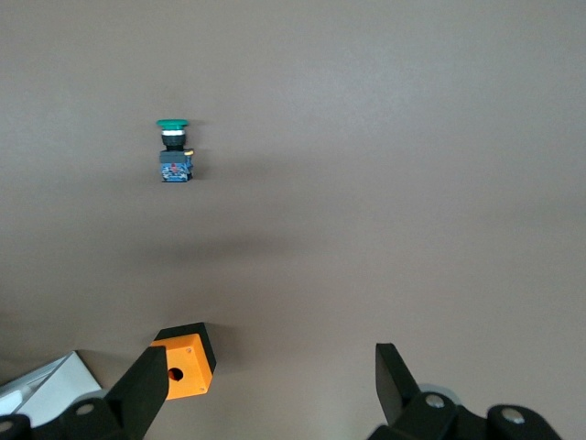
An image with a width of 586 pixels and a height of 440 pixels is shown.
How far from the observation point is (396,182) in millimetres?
483

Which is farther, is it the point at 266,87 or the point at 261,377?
the point at 261,377

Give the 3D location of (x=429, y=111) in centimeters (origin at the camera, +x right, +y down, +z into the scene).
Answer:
(17.5, -14.3, 45.8)

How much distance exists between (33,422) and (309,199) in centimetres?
44.9

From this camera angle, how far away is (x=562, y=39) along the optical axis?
0.43 metres

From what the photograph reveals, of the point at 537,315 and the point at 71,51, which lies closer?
the point at 71,51

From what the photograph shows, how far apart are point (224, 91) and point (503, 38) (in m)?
0.35

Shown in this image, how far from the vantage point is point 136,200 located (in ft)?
1.62

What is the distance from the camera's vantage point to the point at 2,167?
0.48m

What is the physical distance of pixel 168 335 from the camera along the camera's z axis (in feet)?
1.73

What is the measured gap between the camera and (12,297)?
0.53 m

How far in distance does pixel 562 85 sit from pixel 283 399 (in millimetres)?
603

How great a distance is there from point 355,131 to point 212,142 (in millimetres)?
190

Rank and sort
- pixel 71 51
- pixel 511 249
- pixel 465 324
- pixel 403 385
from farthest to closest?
pixel 465 324 → pixel 511 249 → pixel 71 51 → pixel 403 385

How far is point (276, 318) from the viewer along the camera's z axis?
0.54 m

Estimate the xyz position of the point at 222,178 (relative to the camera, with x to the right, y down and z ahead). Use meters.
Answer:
(-0.100, -0.059, 0.484)

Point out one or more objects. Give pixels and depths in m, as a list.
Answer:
- button (175, 151): 0.451 m
- orange cube (188, 362): 0.488 m

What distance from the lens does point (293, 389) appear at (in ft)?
1.88
